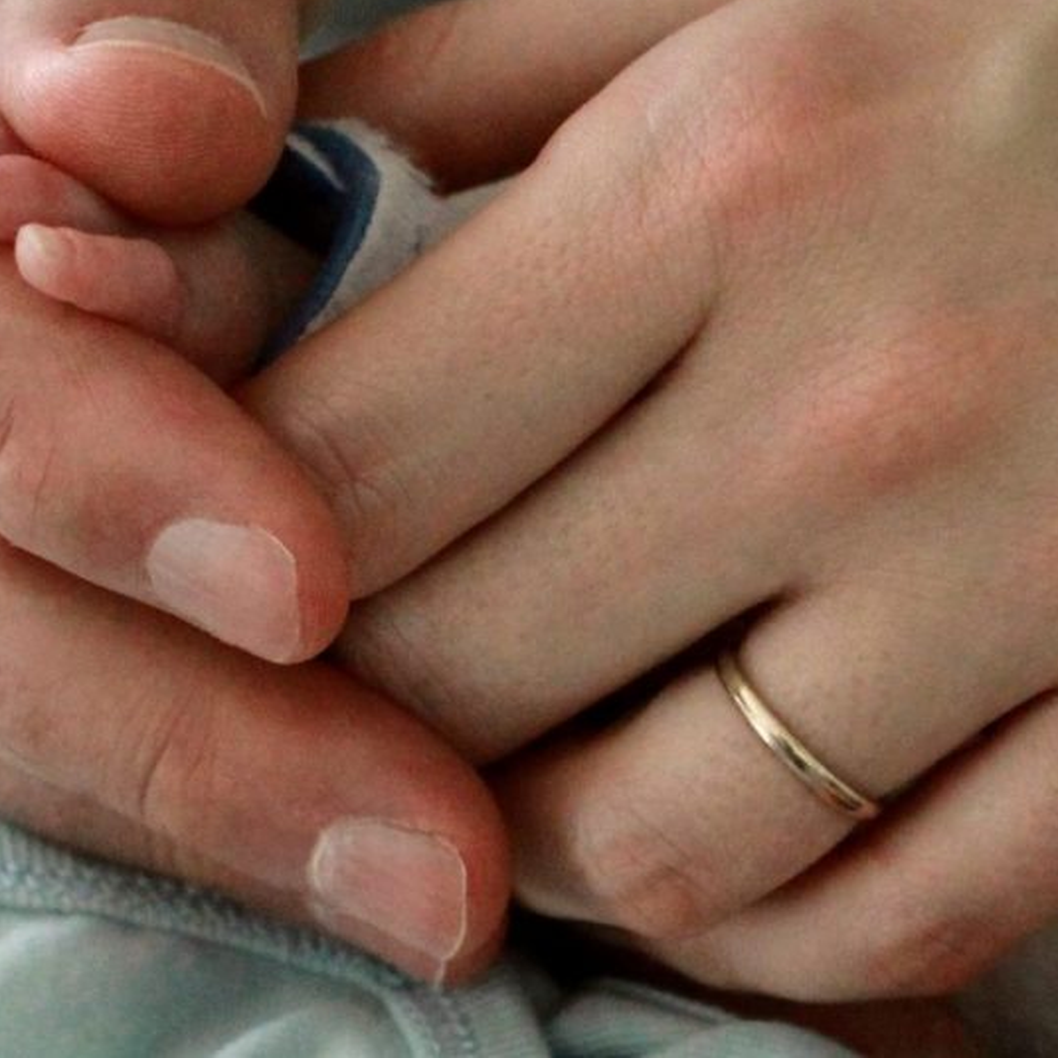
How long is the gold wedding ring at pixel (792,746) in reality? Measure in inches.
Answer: 0.7 in
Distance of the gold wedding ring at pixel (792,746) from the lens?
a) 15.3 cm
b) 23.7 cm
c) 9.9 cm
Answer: b)
